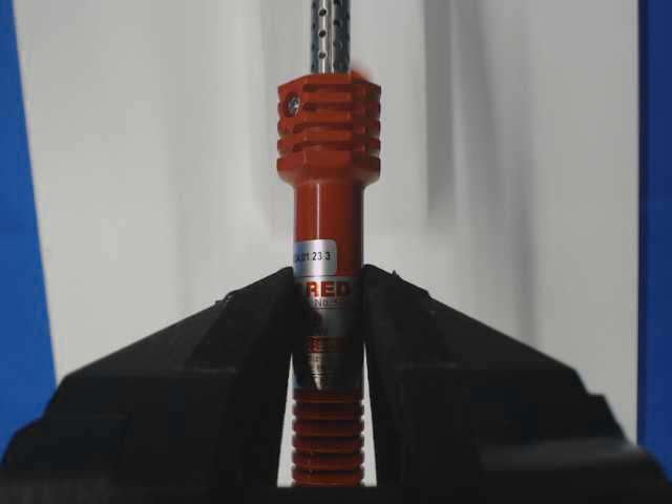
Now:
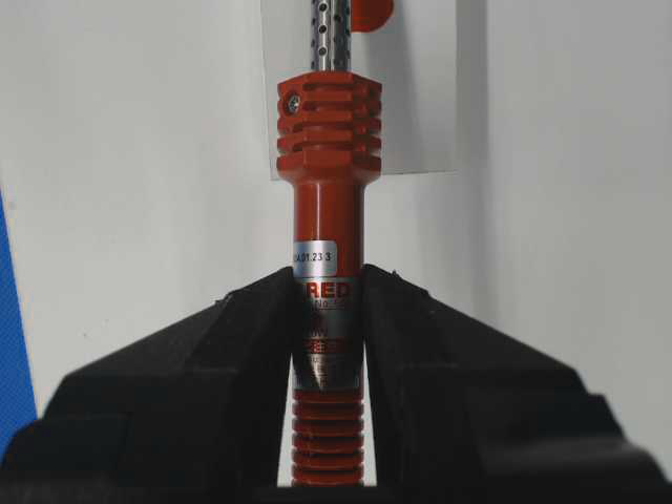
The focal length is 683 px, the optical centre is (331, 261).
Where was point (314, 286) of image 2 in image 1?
moved
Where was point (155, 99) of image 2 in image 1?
[173, 164]
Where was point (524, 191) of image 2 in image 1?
[488, 245]
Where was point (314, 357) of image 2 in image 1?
moved
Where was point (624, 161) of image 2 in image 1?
[574, 219]
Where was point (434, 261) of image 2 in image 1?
hidden
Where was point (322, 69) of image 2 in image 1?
moved
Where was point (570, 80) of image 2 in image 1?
[526, 151]
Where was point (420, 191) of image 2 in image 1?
[399, 244]
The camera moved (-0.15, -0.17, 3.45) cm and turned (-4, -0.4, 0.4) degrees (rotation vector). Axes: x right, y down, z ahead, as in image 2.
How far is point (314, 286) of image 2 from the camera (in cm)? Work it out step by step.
Same point in image 1: it moved, so can't triangulate
Depth by eye ≈ 15.3 cm
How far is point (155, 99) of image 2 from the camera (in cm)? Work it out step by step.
Same point in image 1: (173, 164)
Lens distortion: small
Without the rotation = (173, 164) rotated by (4, 0.4, -0.4) degrees = (175, 116)
Parallax in x = 175 - 155 = 20 px
Pixels from centre = 175 - 331 = -156 px
Depth = (focal length · move right - pixels from centre · move ahead) / parallax = (683 · (-0.15) - (-156) · 3.45) / 20 = (-102.45 - (-538.2)) / 20 = 435.75 / 20 = 21.8 cm
